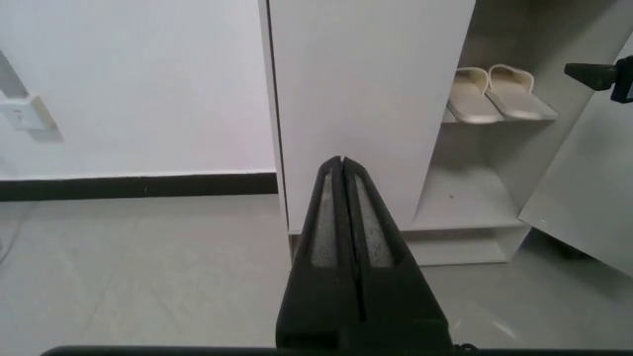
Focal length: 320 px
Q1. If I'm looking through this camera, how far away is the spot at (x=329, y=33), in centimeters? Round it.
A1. 32 cm

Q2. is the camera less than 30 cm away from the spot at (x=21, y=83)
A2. no

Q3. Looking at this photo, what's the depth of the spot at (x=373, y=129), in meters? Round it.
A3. 0.40 m

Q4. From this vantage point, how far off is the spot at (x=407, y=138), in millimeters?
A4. 411 mm

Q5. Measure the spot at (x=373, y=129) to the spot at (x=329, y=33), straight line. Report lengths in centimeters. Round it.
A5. 13 cm

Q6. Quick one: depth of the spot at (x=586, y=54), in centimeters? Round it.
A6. 41 cm

